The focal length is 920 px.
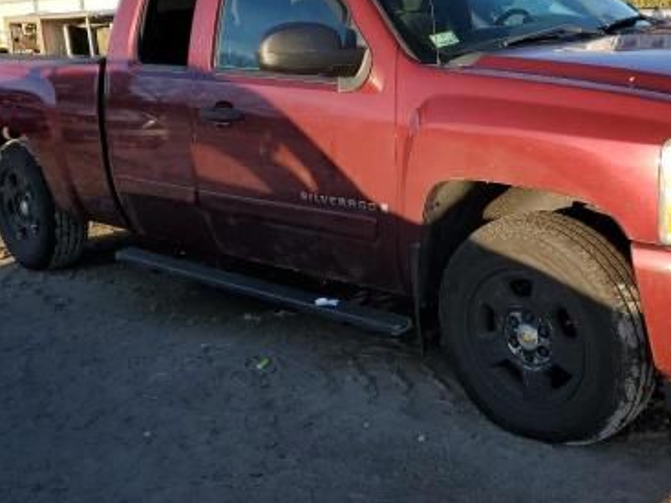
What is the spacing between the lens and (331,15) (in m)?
3.76

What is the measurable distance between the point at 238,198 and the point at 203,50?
2.35 ft

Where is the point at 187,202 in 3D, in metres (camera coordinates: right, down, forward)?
(-0.71, -0.24, 4.53)

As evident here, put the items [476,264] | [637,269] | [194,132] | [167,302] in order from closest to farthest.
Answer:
[637,269] < [476,264] < [194,132] < [167,302]

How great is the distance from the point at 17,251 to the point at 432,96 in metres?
3.74

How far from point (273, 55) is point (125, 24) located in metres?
1.55

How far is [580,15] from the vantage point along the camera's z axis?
13.1ft

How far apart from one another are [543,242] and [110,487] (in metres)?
1.74

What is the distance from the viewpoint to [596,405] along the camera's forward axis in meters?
3.05

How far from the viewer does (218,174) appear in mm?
4280

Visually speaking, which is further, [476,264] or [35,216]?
[35,216]

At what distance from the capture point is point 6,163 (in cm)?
604

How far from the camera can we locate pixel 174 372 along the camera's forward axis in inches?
169

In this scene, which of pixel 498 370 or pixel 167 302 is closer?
pixel 498 370

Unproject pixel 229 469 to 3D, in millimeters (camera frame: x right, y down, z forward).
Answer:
(-373, 776, 3399)

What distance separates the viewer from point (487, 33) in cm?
367

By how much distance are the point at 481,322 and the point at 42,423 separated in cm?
186

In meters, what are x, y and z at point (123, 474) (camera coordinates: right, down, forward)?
(-0.75, 0.80, 3.45)

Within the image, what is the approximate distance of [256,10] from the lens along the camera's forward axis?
13.6 feet

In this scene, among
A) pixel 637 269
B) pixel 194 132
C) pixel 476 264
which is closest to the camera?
pixel 637 269

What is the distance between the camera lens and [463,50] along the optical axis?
3.53 meters

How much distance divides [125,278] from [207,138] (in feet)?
5.86
